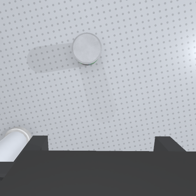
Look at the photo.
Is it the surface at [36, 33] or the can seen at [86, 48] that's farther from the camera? The surface at [36, 33].
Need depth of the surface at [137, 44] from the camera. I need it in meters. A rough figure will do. 0.47 meters.
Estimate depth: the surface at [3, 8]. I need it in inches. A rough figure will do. 17 inches.
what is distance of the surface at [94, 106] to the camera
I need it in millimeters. 496 millimeters.
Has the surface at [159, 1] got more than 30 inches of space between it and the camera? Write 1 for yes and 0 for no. 0
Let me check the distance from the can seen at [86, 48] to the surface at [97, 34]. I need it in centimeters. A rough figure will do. 13 centimeters.
